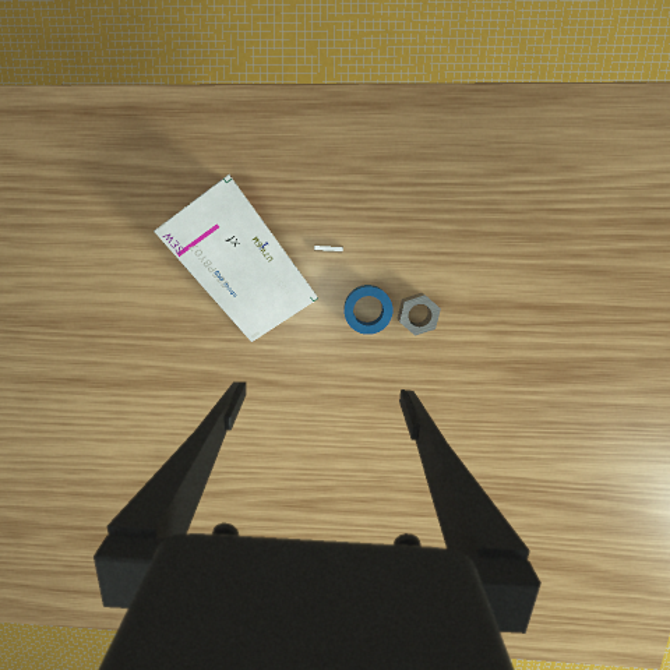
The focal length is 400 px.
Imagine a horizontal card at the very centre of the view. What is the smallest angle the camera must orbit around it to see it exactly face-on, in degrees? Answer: 14°
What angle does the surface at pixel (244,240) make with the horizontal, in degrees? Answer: 18°
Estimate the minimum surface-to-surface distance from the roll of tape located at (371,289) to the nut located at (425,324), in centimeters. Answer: 0.9 centimetres
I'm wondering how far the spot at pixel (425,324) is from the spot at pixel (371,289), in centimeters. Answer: 6.8 centimetres
